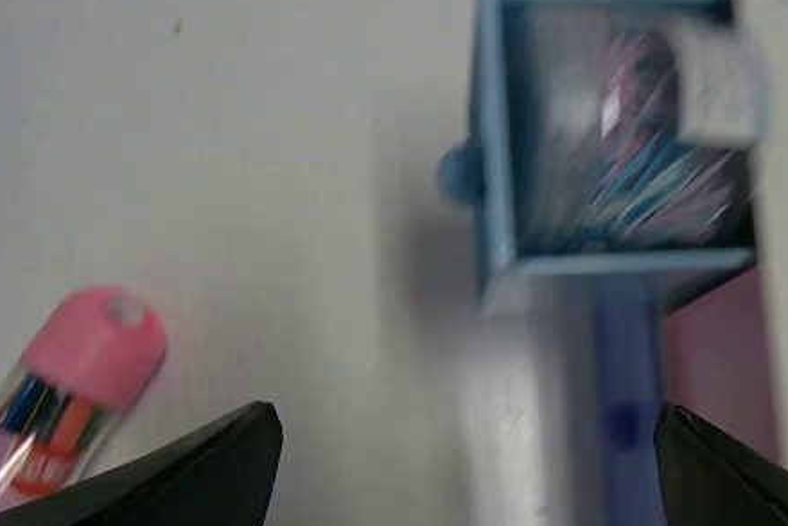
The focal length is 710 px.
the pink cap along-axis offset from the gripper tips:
8 centimetres
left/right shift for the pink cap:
Left: 15 centimetres
